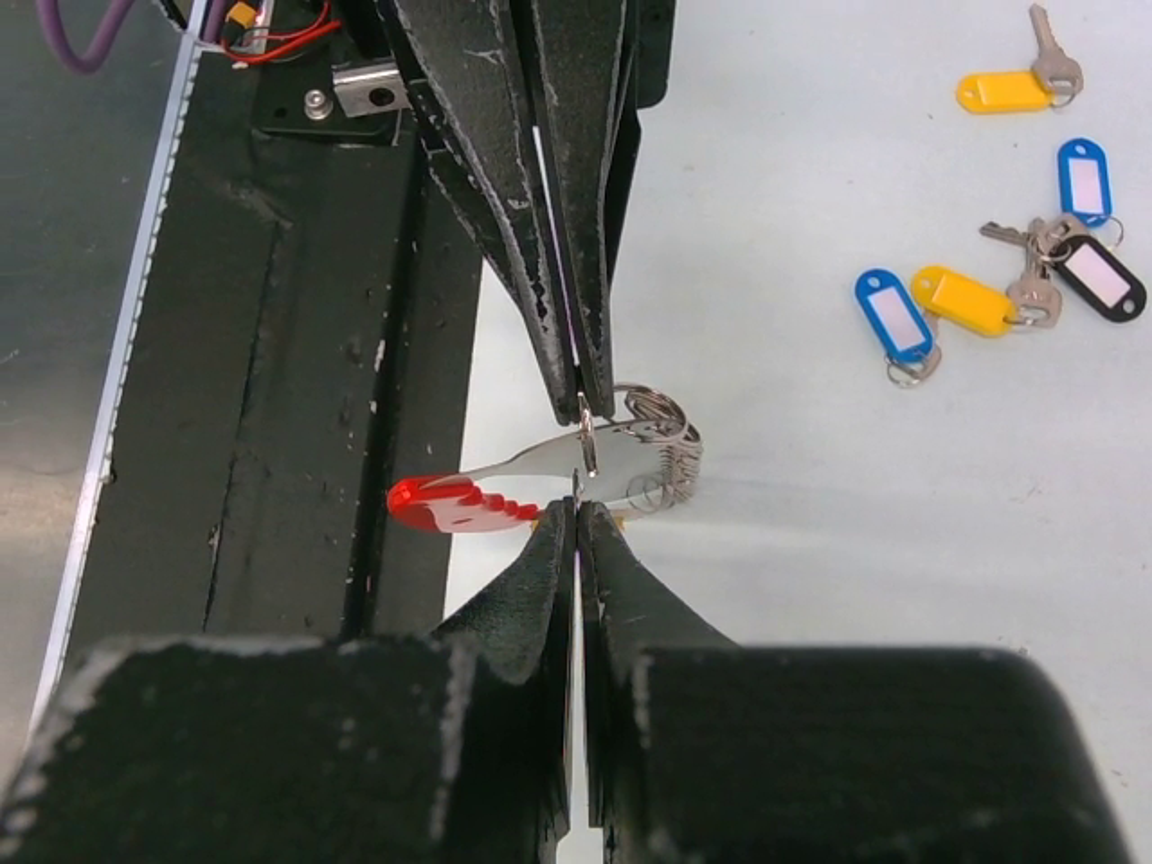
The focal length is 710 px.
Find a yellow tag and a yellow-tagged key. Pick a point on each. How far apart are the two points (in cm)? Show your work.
Yellow tag: pixel (990, 90), depth ≈ 34.5 cm
Yellow-tagged key: pixel (958, 297), depth ≈ 32.3 cm
Offset in the image plane ≈ 11.1 cm
Depth offset = 34.5 − 32.3 = 2.2 cm
Straight-line distance = √(offset in the image plane² + depth offset²) = √(11.1² + 2.2²) = 11.3 cm
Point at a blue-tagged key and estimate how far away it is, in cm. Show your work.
Location: (1082, 162)
Opposite edges: (1061, 185), (1107, 181)
Apparent span = √((1107 − 1061)² + (185 − 181)²) = 46 px
True span ≈ 2.2 cm
Depth = focal length × true span / apparent span = 710 × 2.2 / 46 = 34.0 cm
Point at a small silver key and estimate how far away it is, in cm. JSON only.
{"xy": [1062, 76], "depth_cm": 34.7}
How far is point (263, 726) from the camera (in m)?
0.03
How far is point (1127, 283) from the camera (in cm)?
32.1
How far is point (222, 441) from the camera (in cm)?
31.9
